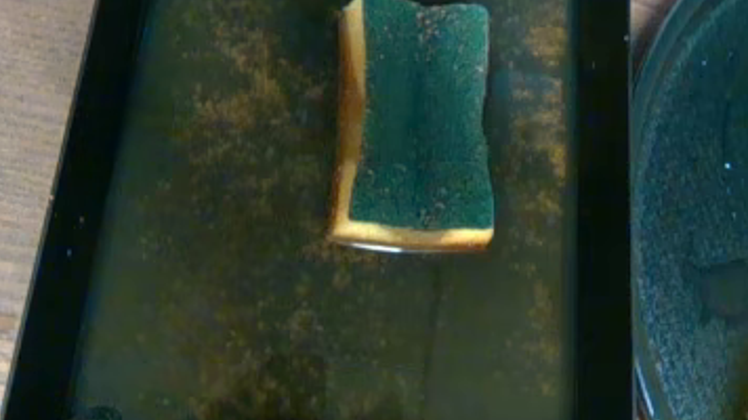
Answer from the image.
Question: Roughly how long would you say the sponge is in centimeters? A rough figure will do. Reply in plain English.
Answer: 9 cm, roughly.

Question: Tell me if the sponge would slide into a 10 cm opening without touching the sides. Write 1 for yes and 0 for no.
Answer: 1

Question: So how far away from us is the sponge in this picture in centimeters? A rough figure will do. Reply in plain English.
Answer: Looks like 23 cm.

